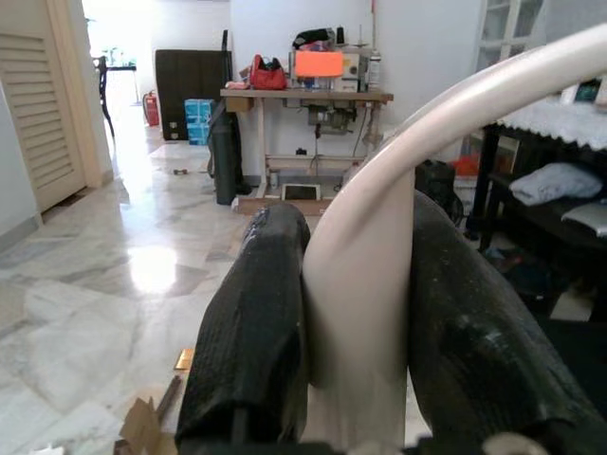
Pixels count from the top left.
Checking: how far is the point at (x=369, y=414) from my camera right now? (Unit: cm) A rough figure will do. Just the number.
8
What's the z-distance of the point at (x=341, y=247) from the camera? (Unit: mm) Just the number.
64
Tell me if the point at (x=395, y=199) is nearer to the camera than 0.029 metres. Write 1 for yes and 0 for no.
0
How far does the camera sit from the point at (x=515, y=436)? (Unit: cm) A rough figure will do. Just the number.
8
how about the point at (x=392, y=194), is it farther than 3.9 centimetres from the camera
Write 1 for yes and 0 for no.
1
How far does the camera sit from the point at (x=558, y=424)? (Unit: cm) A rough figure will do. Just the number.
7
